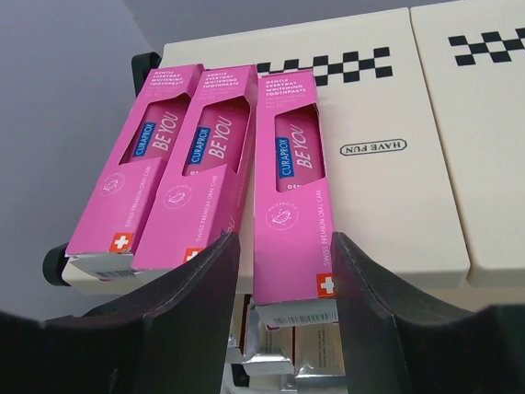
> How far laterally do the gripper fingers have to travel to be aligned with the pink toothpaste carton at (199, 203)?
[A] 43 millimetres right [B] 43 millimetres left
B
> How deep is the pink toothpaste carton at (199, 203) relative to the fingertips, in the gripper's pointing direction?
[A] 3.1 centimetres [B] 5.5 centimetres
A
